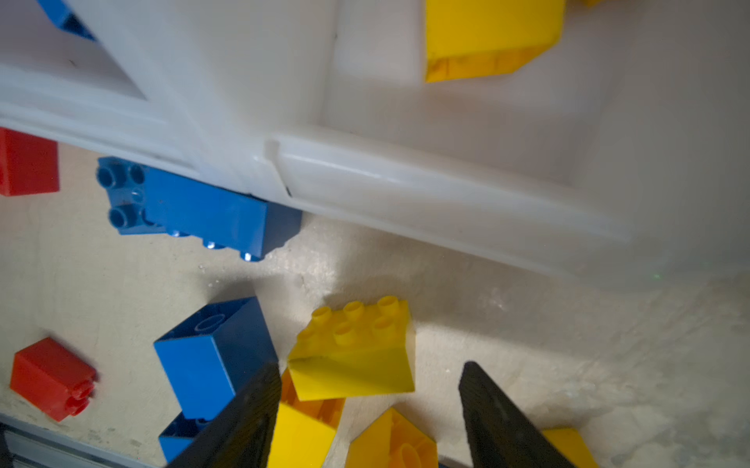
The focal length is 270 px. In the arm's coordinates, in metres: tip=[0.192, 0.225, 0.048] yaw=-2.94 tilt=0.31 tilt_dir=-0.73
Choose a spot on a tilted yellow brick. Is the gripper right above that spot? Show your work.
Tilted yellow brick: pixel (352, 356)
Spot straight below the gripper: (371, 366)
Offset right in the picture ≈ -0.007 m
Offset up in the picture ≈ 0.004 m
Picture right, in the arm's axes = (cos(yaw), sin(yaw)) = (cos(-2.94), sin(-2.94)) = (-0.980, -0.200)
Picture up, in the arm's axes = (-sin(yaw), cos(yaw)) = (0.200, -0.980)
Move = offset right × picture right + offset up × picture up = -0.007 × (-0.980, -0.200) + 0.004 × (0.200, -0.980) = (0.008, -0.003) m
Target = tip + move = (0.192, 0.225) + (0.008, -0.003) = (0.200, 0.222) m
Length of the move = √(0.008² + (-0.003)²) = 0.009 m
Lined up (within 0.02 m)? 0.009 < 0.02, so yes
